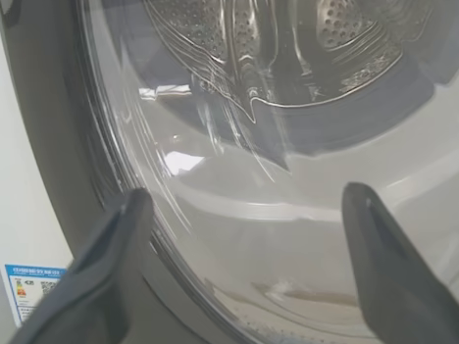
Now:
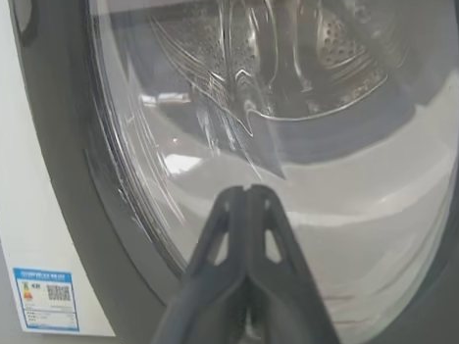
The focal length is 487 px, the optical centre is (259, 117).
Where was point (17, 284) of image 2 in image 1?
[9, 281]
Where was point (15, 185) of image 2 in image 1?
[3, 178]
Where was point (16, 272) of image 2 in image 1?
[8, 269]
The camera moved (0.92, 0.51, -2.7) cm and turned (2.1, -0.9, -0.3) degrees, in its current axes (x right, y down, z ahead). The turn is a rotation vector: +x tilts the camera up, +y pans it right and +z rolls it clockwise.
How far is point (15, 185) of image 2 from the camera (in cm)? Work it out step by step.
Same point in image 1: (3, 178)
Lens distortion: small
With the camera's turn undone = (3, 178) rotated by (-2.1, 0.9, 0.3) degrees = (11, 194)
Disparity in y = 194 - 185 = 9 px, too small to triangulate
Depth by eye ~ 48.9 cm
